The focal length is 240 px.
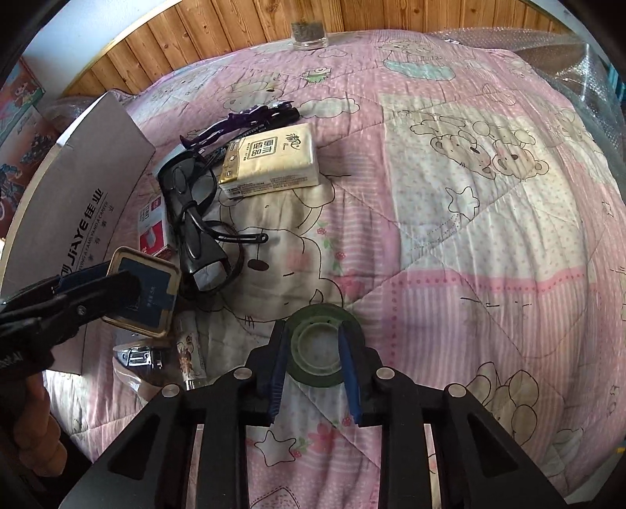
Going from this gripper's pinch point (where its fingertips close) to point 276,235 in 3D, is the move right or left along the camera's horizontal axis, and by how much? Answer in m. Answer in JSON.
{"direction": "left", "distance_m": 0.026}

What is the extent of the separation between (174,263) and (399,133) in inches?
8.83

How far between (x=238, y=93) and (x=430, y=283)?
337mm

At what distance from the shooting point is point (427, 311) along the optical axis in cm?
12.8

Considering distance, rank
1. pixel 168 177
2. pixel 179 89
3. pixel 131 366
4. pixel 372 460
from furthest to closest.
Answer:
1. pixel 179 89
2. pixel 168 177
3. pixel 131 366
4. pixel 372 460

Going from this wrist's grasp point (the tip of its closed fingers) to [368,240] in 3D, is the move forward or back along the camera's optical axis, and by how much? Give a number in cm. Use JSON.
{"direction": "forward", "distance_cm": 2.1}

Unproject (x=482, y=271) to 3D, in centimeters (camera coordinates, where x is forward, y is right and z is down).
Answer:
(12.9, 11.1, 0.4)

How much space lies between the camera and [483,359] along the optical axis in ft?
0.360

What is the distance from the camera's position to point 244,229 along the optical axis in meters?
0.171

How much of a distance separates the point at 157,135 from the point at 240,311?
323 millimetres

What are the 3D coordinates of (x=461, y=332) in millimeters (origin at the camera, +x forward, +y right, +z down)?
(119, 88, 39)

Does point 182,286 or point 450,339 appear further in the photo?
point 182,286

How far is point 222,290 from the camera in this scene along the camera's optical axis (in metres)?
0.155

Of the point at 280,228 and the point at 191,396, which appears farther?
the point at 280,228

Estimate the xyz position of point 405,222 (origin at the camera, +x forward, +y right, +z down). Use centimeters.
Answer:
(15.1, 6.2, -2.9)

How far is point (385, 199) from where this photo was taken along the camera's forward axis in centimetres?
16.0

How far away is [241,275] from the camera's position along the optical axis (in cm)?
15.7

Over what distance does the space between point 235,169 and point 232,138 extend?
9.0 cm

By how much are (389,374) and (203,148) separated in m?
0.266

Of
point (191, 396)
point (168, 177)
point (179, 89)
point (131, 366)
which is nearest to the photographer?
point (191, 396)

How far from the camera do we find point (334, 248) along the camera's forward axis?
0.500ft

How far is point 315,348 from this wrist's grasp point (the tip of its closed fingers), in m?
0.010

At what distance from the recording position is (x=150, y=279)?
0.122 m

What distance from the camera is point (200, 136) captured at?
19.6 centimetres

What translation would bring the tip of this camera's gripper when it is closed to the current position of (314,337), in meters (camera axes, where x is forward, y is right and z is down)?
(0.003, 0.000, 0.004)

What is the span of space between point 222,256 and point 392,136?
0.561 ft

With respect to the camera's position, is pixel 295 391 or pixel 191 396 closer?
pixel 191 396
